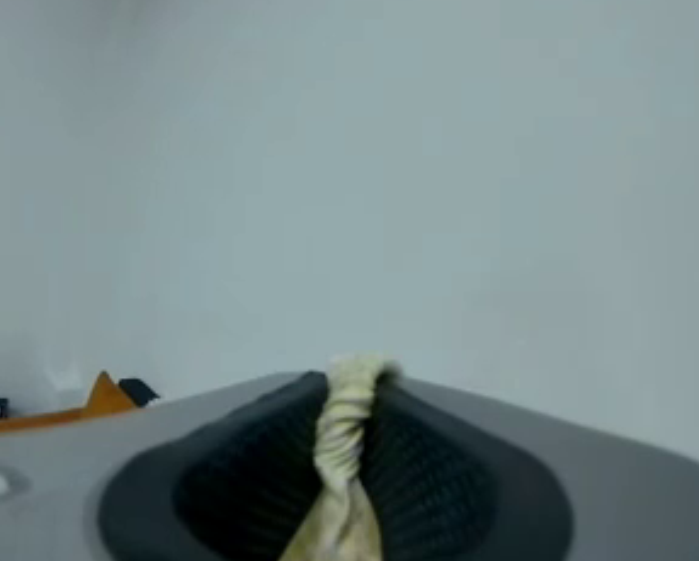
(1) Measure the straight-line distance from the spot at pixel (61, 88) to the spot at pixel (425, 210). [centimetres] Answer in JSON.
Solution: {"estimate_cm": 160.3}
(2) How far is the spot at pixel (47, 149) from where the picture was taken, in centimetres? Answer in JSON.
Solution: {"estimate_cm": 121.4}
(3) Which sits in front relative to the camera, the spot at pixel (425, 210) or the spot at pixel (149, 214)? Answer in JSON.
Solution: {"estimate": "spot at pixel (425, 210)"}
(4) Between the spot at pixel (595, 333) and the spot at pixel (47, 149), how far is it, in centimetres? Answer in JSON.
Solution: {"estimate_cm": 189.0}
(5) What's the depth of the spot at pixel (61, 88) in this frame, in centimetres? Answer in JSON.
Solution: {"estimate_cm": 117.5}
(6) the spot at pixel (365, 1) further from lens than the spot at pixel (578, 329)
Answer in JSON.
Solution: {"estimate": true}
(7) What distance separates the spot at pixel (365, 1) from the spot at pixel (578, 329), in centimetres? Answer in JSON.
Solution: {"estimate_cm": 79.4}
